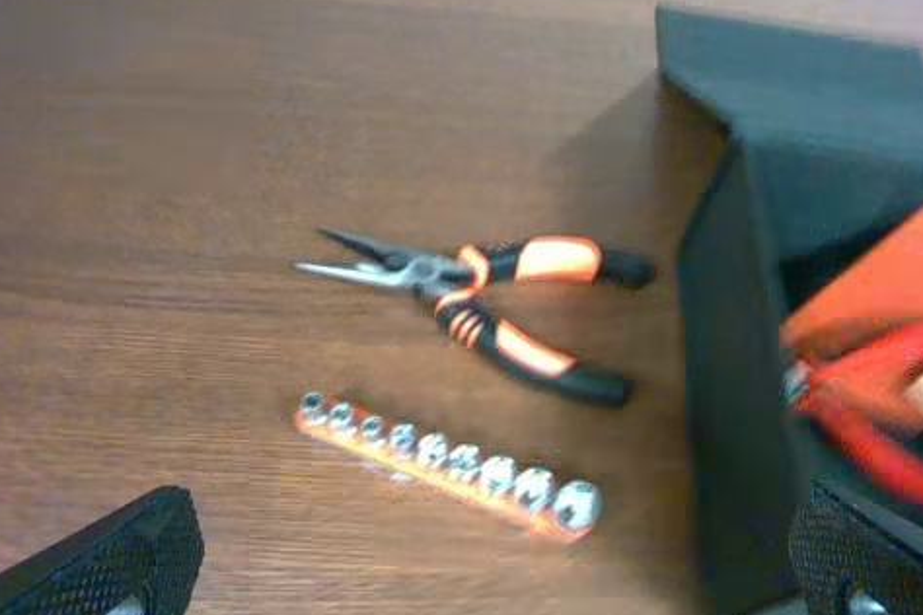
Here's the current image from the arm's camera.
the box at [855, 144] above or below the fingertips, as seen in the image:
above
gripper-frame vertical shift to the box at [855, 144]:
up 1.0cm
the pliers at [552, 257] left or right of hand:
right
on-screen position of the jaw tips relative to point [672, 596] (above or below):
above
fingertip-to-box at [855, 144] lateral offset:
right 15.6cm
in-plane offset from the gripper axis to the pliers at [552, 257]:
right 2.5cm; down 4.5cm
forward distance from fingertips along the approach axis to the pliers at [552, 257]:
21.0cm
